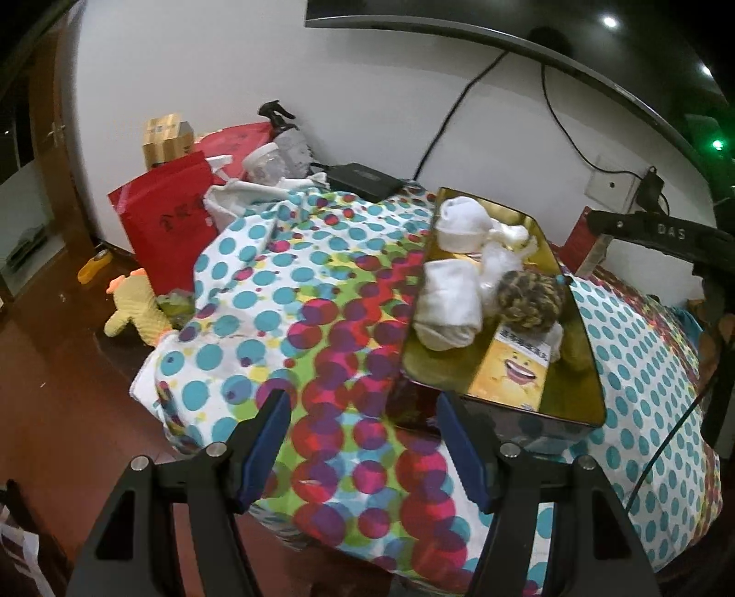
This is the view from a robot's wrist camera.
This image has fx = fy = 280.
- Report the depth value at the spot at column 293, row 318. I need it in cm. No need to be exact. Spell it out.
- twenty-four centimetres
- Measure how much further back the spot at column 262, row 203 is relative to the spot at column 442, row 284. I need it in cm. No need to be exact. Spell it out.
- twenty centimetres
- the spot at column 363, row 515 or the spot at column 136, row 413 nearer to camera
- the spot at column 363, row 515
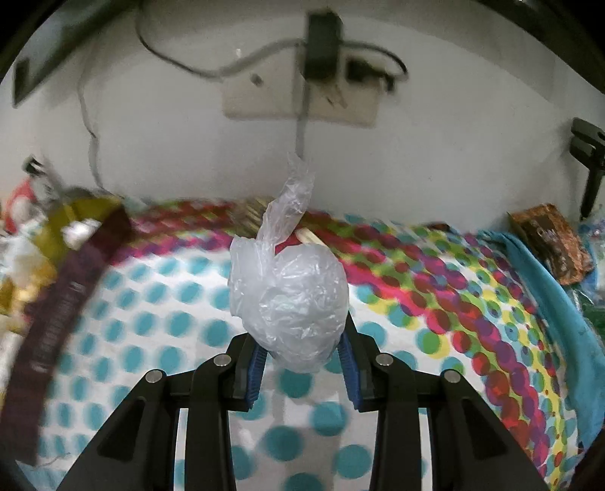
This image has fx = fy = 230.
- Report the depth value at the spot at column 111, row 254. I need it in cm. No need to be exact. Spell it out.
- twenty centimetres
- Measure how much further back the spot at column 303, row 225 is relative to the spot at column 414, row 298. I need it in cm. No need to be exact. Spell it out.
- seven centimetres
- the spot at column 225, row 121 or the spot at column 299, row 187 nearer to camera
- the spot at column 299, row 187
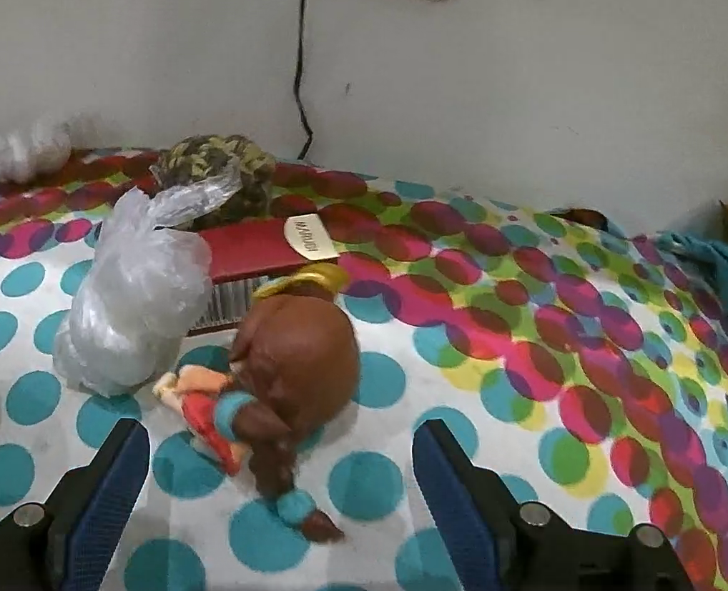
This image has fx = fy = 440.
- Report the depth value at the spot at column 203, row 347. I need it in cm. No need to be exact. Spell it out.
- sixteen centimetres
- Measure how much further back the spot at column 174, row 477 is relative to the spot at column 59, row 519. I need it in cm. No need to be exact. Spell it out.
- six centimetres
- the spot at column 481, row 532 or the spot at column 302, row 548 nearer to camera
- the spot at column 481, row 532
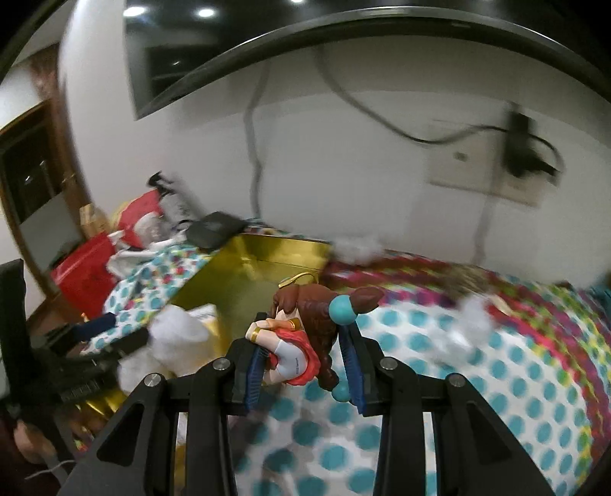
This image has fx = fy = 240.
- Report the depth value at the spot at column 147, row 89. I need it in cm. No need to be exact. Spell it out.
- twenty-seven centimetres
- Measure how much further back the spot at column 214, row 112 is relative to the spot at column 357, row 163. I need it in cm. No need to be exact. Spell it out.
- five centimetres
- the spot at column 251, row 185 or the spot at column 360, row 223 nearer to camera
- the spot at column 360, row 223
